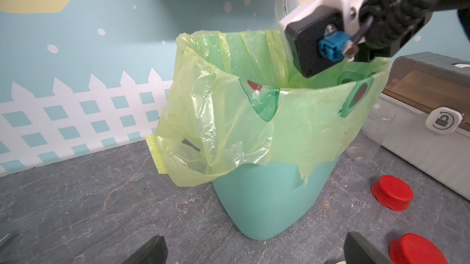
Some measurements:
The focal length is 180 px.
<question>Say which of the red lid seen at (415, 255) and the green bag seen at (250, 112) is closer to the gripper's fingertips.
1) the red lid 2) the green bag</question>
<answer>2)</answer>
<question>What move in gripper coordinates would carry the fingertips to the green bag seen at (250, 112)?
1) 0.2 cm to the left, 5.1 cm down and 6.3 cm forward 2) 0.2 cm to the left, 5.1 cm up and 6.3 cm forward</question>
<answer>2)</answer>
